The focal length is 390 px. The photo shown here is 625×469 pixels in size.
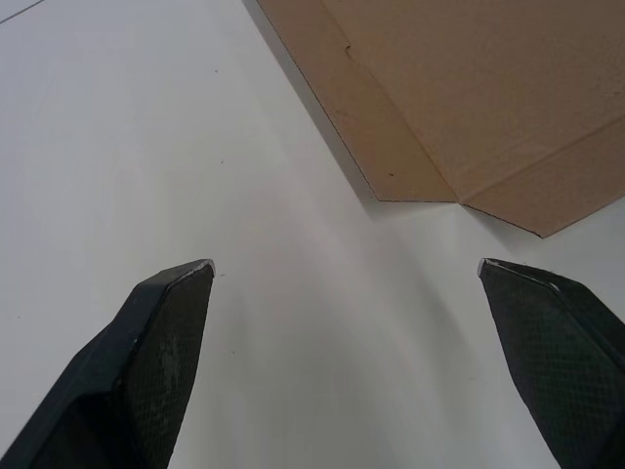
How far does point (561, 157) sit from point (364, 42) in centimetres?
10.9

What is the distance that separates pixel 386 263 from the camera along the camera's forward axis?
0.493 ft

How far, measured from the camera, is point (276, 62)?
0.643 ft

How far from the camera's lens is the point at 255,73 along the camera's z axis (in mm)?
195

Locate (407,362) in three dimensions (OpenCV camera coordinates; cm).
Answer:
(3.3, 4.6, 13.5)

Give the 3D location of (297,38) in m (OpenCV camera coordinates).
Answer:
(-0.009, -0.098, 0.190)

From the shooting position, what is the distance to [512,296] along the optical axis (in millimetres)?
85

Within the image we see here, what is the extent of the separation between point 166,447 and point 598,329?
2.99 inches

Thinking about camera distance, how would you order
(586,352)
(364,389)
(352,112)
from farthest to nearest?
(352,112) > (364,389) > (586,352)

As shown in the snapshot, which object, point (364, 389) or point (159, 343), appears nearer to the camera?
point (159, 343)

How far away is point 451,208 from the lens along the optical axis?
0.511ft

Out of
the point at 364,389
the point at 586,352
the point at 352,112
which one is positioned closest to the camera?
the point at 586,352

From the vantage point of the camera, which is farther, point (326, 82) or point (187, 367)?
point (326, 82)

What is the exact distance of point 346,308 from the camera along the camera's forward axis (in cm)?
14.6

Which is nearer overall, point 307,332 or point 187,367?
point 187,367

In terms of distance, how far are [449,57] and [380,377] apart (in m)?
0.147

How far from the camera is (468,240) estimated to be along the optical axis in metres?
0.152

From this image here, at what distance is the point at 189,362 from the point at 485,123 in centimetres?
15.1

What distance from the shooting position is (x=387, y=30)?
19.6 cm

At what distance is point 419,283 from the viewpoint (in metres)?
0.146

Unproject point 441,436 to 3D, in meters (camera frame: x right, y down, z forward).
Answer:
(0.042, 0.067, 0.125)

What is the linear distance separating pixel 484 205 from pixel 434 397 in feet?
0.244

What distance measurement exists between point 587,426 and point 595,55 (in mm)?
171
